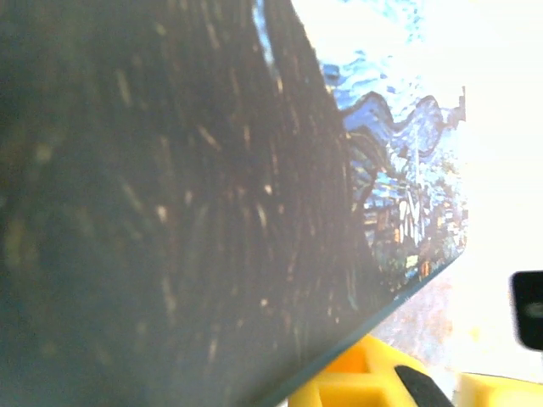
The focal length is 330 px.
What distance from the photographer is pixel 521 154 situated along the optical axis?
1.703 feet

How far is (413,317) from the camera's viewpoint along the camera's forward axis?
1.123ft

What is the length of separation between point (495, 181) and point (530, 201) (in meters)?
0.056

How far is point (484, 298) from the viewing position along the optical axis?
533 millimetres

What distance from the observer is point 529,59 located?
0.519 m

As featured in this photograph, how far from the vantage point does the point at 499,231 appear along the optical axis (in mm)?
529

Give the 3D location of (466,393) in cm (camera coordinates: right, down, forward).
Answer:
(6.8, 6.5, 11.4)

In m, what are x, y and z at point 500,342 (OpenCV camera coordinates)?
(0.365, 0.218, 0.519)

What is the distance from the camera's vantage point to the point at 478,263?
21.33 inches

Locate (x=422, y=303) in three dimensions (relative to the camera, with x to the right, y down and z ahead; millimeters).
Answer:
(173, 110, 369)

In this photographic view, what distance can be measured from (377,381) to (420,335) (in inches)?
14.05

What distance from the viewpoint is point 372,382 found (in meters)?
0.058

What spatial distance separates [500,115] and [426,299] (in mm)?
357

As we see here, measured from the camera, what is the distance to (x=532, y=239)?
0.505 metres

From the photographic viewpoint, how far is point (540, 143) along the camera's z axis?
0.507m

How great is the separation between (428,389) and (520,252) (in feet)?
1.922

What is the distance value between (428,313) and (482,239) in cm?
23.7
